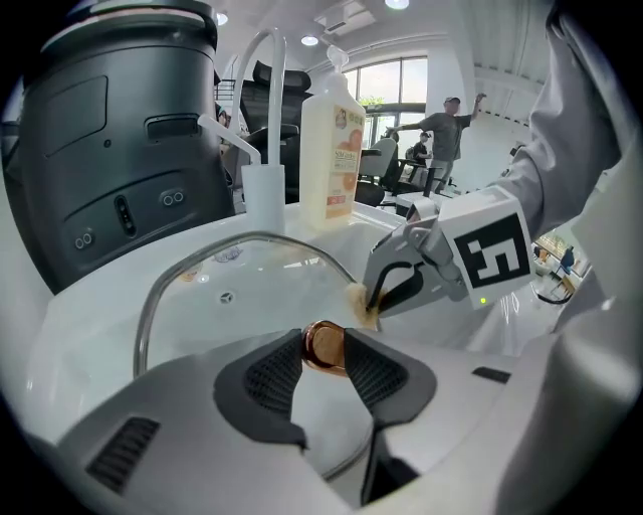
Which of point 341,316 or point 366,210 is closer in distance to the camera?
point 341,316

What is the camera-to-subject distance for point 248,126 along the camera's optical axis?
52.5cm

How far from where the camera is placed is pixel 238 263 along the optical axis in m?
0.19

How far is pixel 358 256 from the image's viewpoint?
0.32m

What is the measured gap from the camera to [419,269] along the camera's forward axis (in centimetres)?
14.8

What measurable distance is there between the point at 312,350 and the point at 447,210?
0.16 metres

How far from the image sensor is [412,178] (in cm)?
188.6

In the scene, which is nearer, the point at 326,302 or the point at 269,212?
the point at 269,212

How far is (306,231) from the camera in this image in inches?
10.27

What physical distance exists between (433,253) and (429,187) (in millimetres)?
969

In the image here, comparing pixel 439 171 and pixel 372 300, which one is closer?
pixel 372 300

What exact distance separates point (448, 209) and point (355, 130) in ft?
0.65

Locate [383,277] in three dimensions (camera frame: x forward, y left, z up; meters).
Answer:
(0.177, -0.075, -0.026)

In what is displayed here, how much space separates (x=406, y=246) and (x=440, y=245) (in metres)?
0.04

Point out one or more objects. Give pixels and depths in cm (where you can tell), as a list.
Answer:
- white faucet (275,121): 14.5 cm
- soap bottle (331,151): 19.9 cm
- dark appliance (110,151)

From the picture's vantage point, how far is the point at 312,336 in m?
0.12

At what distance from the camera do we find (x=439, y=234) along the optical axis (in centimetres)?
10.3

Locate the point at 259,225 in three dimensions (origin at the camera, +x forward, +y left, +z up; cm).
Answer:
(19.6, 8.6, 4.1)
